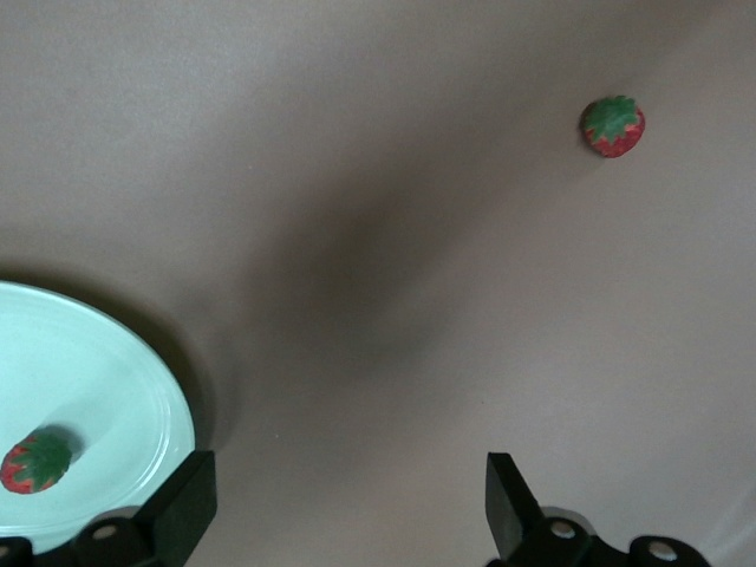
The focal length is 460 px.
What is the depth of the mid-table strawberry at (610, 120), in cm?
27.4
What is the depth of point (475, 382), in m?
0.330
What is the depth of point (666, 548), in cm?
9.4
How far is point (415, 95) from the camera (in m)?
0.251
